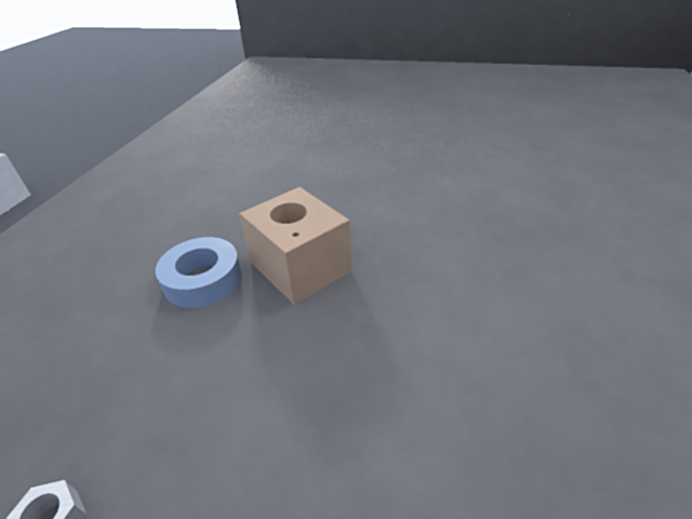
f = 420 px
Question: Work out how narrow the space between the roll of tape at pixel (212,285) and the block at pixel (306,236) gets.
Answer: 10 millimeters

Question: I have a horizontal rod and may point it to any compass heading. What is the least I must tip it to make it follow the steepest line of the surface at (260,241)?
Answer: 90 deg

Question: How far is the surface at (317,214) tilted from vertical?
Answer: 90 deg

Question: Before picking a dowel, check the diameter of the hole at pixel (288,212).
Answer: 27 millimeters

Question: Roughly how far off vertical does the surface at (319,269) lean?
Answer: 0 deg

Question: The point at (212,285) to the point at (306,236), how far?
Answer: 78 millimeters

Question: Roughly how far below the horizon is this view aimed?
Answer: 41 deg

